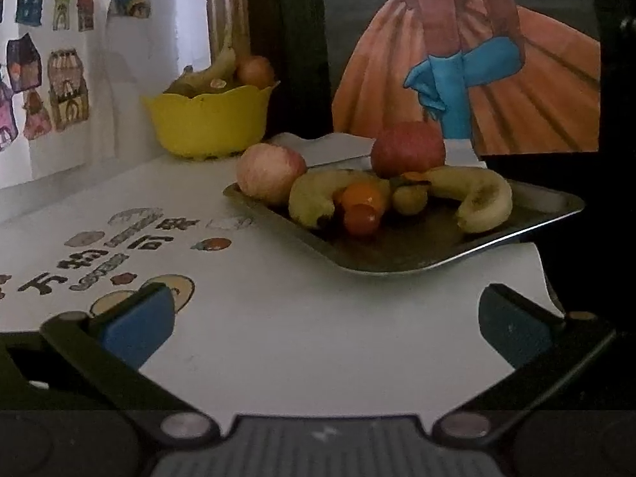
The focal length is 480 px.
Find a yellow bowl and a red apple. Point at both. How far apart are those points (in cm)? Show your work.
Yellow bowl: pixel (209, 125), depth ~ 65.3 cm
Red apple: pixel (409, 146), depth ~ 42.9 cm
Offset in the image plane ~ 24.2 cm
Depth offset = 65.3 - 42.9 = 22.4 cm
Total distance = sqrt(offset in the image plane**2 + depth offset**2) = sqrt(24.2**2 + 22.4**2) = 33.0 cm
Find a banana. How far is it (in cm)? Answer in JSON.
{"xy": [480, 189], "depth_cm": 32.3}
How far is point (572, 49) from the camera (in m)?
0.894
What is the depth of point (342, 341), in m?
0.218
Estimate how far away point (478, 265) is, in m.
0.287
